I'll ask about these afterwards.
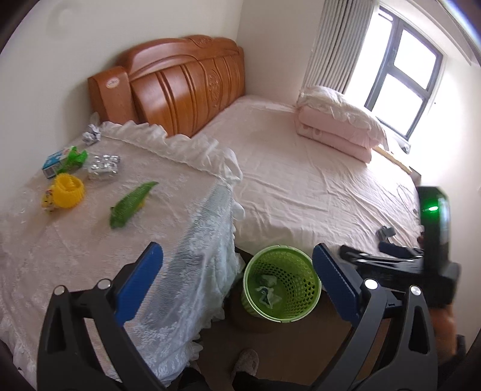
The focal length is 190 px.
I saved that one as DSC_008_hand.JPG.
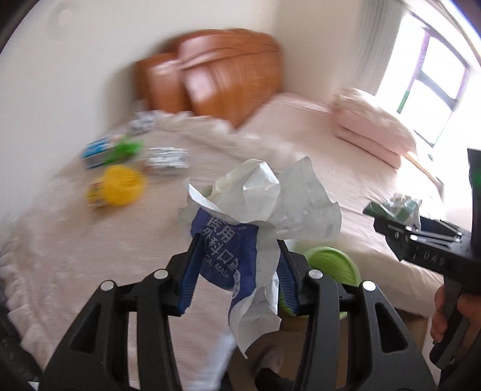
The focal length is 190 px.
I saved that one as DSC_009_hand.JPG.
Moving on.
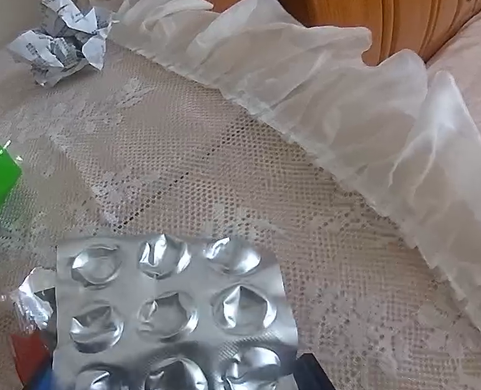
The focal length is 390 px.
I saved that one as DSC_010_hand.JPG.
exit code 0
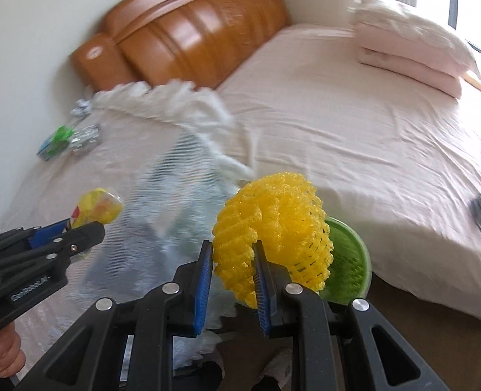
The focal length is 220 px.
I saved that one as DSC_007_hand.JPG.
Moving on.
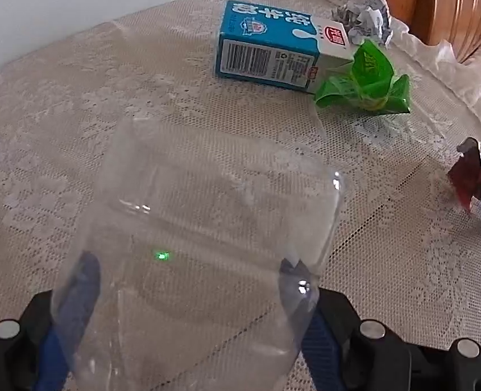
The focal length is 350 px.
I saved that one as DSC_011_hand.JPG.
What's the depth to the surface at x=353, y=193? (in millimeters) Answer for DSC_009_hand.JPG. That's 826 millimeters.
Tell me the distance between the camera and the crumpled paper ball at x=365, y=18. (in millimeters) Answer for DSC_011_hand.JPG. 301 millimeters or so.
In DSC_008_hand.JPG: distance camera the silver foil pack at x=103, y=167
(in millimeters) Its depth is about 321 millimeters.
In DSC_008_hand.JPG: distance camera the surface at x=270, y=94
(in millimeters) Somewhere near 1641 millimeters.
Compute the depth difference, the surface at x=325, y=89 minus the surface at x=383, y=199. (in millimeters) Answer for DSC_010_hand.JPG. I'd say 29 millimeters.
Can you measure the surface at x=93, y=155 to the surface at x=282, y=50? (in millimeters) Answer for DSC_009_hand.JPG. Around 1796 millimeters, point to point.
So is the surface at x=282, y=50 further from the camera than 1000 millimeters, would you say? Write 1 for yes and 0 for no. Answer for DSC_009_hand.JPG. 1
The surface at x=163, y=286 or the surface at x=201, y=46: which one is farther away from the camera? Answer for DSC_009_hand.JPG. The surface at x=201, y=46 is the farther one.
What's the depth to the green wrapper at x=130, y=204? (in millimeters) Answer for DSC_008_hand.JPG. Somewhere near 274 millimeters.
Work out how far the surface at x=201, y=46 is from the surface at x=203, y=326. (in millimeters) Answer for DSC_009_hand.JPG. approx 857 millimeters
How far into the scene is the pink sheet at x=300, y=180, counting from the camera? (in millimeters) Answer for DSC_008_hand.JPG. It's about 911 millimeters away.
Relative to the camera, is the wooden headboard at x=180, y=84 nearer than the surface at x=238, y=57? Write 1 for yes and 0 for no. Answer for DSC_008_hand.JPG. 1
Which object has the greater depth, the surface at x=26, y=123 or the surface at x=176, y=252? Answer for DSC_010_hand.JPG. The surface at x=26, y=123 is further away.
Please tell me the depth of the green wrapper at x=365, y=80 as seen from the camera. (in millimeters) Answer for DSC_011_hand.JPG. Roughly 238 millimeters from the viewpoint.
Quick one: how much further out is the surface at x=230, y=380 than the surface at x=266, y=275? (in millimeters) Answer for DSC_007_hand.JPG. 657 millimeters.
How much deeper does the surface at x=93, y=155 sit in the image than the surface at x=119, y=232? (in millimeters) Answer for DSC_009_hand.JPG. The surface at x=93, y=155 is 68 millimeters farther back.
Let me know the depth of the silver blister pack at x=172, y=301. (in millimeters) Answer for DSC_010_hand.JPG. Close to 105 millimeters.
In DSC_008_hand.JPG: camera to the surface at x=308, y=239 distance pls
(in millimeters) Around 673 millimeters.
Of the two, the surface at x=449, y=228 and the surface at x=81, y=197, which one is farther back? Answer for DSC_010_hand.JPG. My answer is the surface at x=81, y=197.
